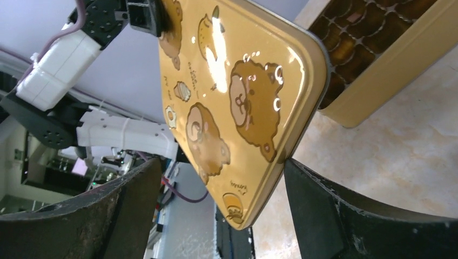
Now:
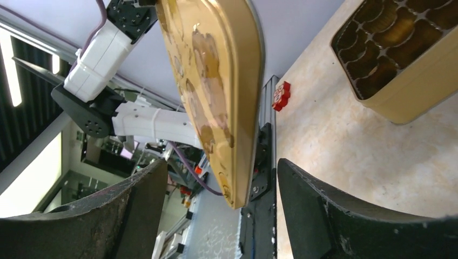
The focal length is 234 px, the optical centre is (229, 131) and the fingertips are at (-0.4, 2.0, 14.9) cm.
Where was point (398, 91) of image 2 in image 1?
[347, 102]
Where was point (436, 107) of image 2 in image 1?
[374, 113]
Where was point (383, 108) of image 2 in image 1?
[336, 115]
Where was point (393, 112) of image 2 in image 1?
[344, 118]
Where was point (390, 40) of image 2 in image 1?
[337, 58]
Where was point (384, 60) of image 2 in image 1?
[334, 75]
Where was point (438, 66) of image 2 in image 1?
[374, 82]
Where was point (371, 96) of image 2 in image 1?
[327, 106]
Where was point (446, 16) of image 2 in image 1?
[375, 41]
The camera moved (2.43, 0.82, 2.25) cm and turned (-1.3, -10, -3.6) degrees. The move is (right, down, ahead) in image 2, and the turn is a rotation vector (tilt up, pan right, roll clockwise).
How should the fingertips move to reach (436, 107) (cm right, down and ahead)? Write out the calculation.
Same point in image 1: (374, 113)
Lens distortion: small
With the camera's turn undone = (374, 113) rotated by (1.3, 10, 3.6) degrees = (440, 117)
Shift in y = 117 - 107 = 10 px
Pixels from centre = 117 - 131 = -14 px
Depth = (focal length × move down - pixels from centre × move ahead) / shift = (234 × 0.82 - (-14) × 2.25) / 10 = (191.88 - (-31.5)) / 10 = 223.38 / 10 = 22.3 cm
Right of the camera ≈ 20.0 cm
Down from the camera ≈ -2.3 cm
Offset = (right, down, depth) - fingertips = (20.0, -2.3, 22.3) - (-0.4, 2.0, 14.9) = (20.4, -4.3, 7.4) cm
Between the fingers? no
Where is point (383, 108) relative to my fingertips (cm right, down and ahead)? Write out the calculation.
Same point in image 1: (336, 115)
Lens distortion: small
With the camera's turn undone = (336, 115) rotated by (1.3, 10, 3.6) degrees = (392, 117)
Shift in x = 392 - 383 = 9 px, too small to triangulate
Estimated depth ≈ 24.5 cm
Right of the camera ≈ 16.4 cm
Down from the camera ≈ -2.4 cm
Offset = (right, down, depth) - fingertips = (16.4, -2.4, 24.5) - (-0.4, 2.0, 14.9) = (16.8, -4.4, 9.6) cm
Between the fingers? no
